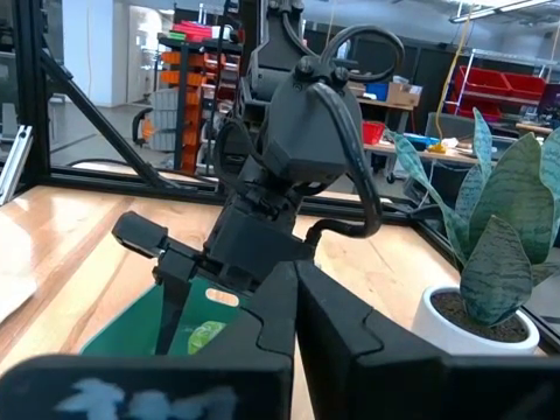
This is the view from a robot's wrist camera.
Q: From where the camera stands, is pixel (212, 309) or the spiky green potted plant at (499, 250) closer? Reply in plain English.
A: Of pixel (212, 309) and the spiky green potted plant at (499, 250), the camera is closer to the spiky green potted plant at (499, 250).
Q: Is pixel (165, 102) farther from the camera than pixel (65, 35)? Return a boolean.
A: false
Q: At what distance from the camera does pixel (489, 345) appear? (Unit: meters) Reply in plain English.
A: Seen from the camera, pixel (489, 345) lies at a depth of 0.26 m.
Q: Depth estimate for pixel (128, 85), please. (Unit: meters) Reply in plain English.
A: The camera is separated from pixel (128, 85) by 4.74 m.
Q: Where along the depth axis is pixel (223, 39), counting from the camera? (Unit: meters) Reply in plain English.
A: In camera coordinates, pixel (223, 39) has a depth of 2.05 m.
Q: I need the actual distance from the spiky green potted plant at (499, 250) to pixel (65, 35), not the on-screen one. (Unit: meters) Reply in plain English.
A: The direct distance between the spiky green potted plant at (499, 250) and pixel (65, 35) works out to 5.36 m.
